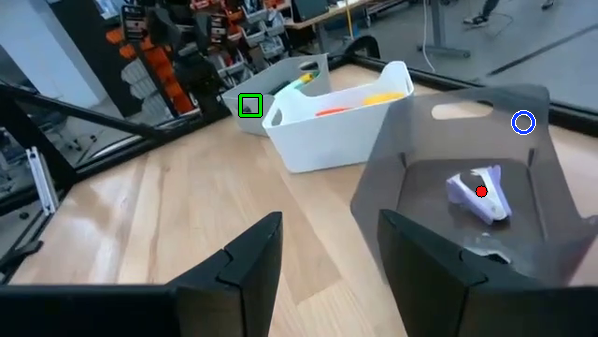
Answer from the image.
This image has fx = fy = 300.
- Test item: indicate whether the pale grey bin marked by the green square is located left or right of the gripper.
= left
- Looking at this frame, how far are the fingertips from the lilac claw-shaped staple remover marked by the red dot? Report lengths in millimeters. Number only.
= 223
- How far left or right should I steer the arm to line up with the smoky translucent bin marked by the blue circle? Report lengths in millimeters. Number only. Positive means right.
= 205
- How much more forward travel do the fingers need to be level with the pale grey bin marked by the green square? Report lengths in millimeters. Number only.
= 435
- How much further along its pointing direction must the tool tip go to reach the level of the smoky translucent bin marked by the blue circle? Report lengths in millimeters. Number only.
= 192
